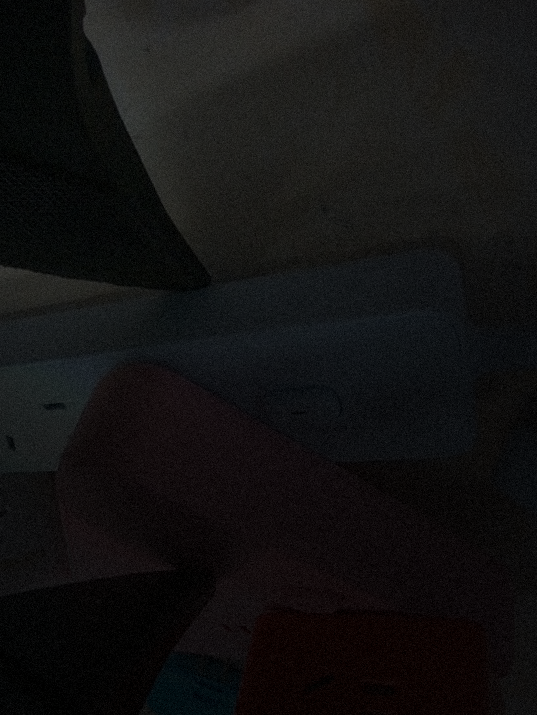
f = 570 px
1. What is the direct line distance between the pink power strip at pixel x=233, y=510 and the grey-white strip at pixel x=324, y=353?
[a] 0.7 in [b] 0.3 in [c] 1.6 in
[c] 1.6 in
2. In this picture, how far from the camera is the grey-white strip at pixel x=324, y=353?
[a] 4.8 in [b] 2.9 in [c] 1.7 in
[a] 4.8 in
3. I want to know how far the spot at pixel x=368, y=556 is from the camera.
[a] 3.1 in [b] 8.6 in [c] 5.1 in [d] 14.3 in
[c] 5.1 in
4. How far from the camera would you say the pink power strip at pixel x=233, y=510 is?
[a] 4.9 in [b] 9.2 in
[a] 4.9 in
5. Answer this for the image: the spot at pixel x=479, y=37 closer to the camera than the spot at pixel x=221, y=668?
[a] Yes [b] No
[a] Yes
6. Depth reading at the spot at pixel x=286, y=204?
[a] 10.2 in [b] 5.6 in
[b] 5.6 in
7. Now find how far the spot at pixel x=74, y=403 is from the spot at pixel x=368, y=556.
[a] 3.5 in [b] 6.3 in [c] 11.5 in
[a] 3.5 in
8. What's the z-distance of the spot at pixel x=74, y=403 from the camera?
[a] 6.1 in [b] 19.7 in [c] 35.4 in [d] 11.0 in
[a] 6.1 in
